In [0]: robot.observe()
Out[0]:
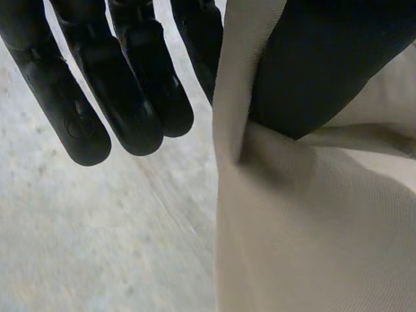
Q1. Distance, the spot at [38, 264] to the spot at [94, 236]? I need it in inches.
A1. Estimated: 4.1 inches.

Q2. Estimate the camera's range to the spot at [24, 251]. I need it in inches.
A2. Approximately 22.7 inches.

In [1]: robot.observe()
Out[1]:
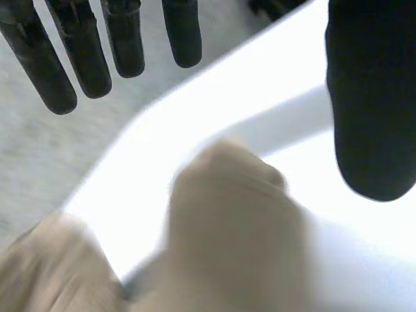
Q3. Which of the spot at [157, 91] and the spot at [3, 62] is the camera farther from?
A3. I think the spot at [157, 91].

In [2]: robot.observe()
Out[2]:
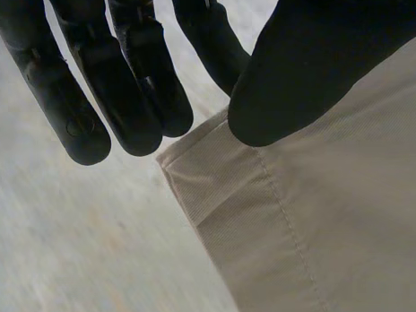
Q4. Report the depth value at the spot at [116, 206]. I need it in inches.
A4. About 25.4 inches from the camera.

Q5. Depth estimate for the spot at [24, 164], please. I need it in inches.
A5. Around 28.1 inches.

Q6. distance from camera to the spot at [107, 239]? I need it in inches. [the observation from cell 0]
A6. The camera is 23.7 inches from the spot at [107, 239].

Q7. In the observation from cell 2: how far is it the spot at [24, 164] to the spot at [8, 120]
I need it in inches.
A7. I'd say 5.3 inches.

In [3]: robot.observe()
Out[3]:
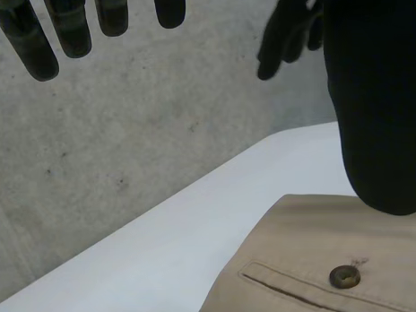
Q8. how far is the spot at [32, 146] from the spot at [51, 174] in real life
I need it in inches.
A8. I'd say 2.3 inches.

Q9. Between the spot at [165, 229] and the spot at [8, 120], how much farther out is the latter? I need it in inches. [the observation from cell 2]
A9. By about 6.3 inches.

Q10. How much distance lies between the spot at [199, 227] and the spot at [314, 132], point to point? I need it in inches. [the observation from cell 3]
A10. Around 15.3 inches, point to point.

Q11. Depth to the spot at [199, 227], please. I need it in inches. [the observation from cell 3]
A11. I'd say 20.0 inches.

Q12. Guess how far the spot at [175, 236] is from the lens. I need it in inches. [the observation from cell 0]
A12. About 24.3 inches from the camera.

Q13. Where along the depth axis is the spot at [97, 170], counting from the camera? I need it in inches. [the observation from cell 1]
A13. It's roughly 30.7 inches from the lens.

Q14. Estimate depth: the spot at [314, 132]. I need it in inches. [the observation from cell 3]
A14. 30.3 inches or so.

